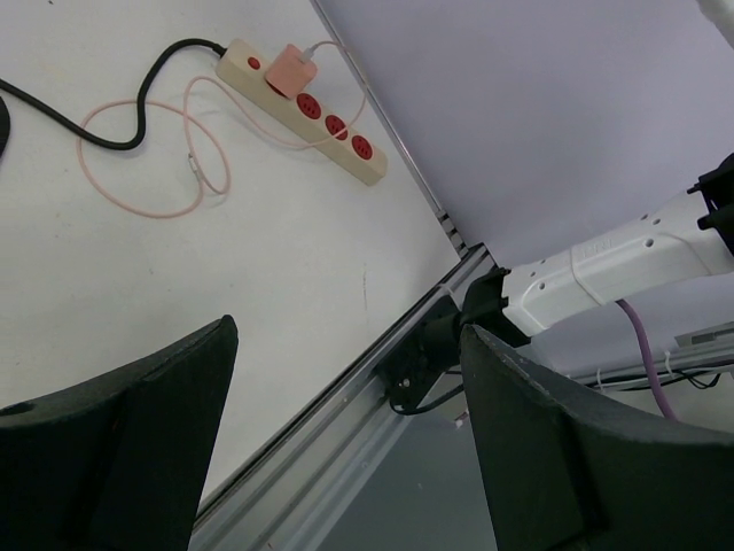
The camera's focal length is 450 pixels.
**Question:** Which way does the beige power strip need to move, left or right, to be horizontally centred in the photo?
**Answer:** right

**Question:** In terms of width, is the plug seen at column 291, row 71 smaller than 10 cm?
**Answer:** yep

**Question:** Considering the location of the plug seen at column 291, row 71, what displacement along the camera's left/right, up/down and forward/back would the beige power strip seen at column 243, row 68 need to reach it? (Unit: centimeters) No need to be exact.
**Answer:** right 5 cm, down 0 cm, forward 0 cm

